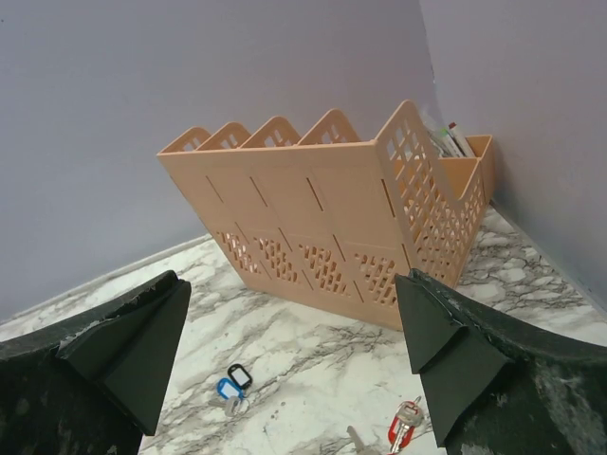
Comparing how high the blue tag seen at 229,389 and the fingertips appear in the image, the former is lower.
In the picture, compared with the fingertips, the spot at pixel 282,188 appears higher.
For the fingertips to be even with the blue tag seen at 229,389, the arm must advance 0.08 m.
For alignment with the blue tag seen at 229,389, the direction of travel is left.
